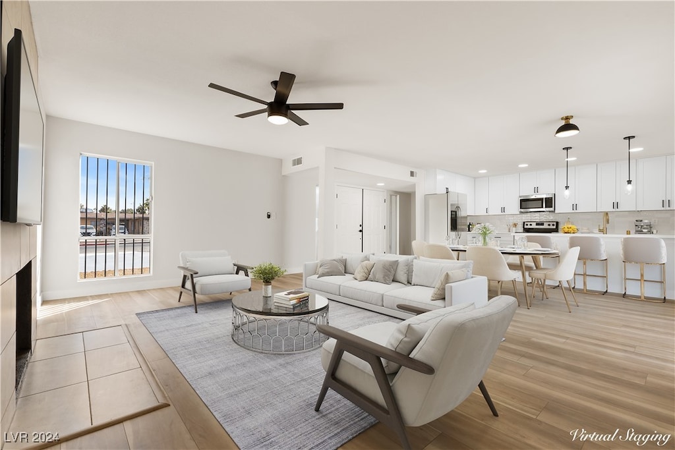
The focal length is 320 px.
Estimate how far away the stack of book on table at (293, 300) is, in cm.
314.5
